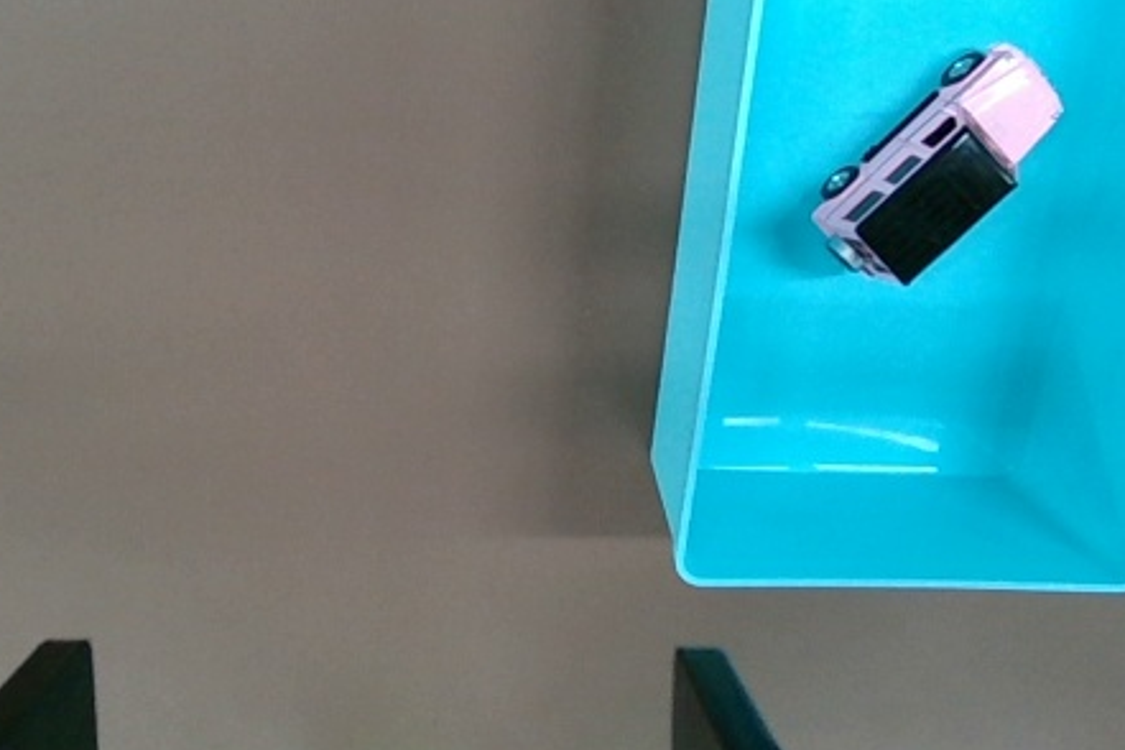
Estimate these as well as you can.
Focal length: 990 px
greater camera distance (the little car at (x=924, y=184), the turquoise bin at (x=988, y=422)): turquoise bin
the little car at (x=924, y=184) long side (inches): 5
